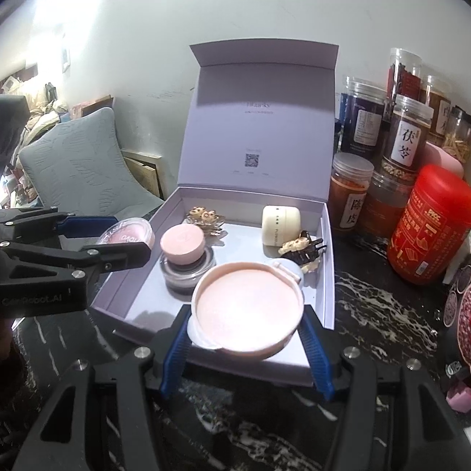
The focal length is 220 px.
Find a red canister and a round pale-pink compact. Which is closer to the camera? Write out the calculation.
Red canister: pixel (424, 228), depth: about 20.5 cm
Round pale-pink compact: pixel (182, 242), depth: about 23.8 cm
Compare the depths: 20.5 < 23.8
Closer: red canister
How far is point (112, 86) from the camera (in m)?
0.709
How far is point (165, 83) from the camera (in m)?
0.554
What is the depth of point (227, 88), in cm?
27.9
